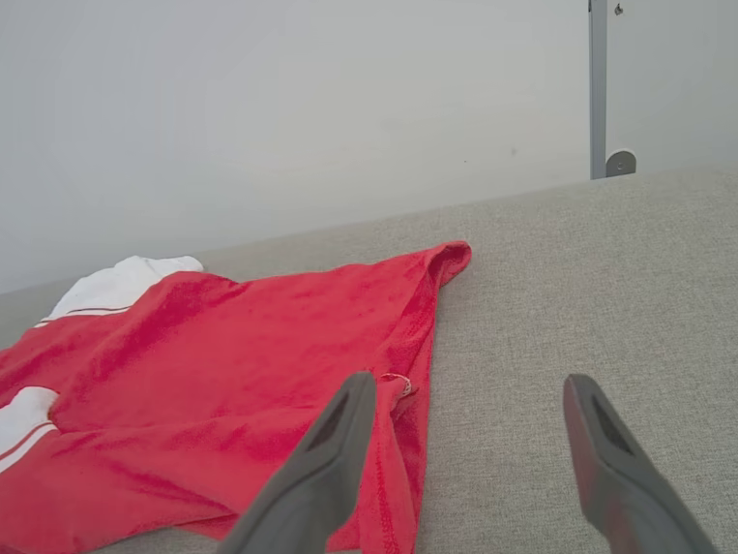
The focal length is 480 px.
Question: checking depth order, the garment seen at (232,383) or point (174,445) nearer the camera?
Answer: point (174,445)

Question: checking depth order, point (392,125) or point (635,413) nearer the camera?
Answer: point (635,413)

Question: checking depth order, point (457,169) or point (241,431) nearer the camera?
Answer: point (241,431)

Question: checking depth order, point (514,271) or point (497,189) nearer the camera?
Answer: point (514,271)

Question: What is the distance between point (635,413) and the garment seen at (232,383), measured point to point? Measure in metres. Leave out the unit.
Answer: 0.264

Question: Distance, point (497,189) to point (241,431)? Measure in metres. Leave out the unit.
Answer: 0.503

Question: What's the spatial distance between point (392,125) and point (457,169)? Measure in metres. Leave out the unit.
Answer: 0.105

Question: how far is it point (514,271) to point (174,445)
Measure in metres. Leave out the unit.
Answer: 0.254

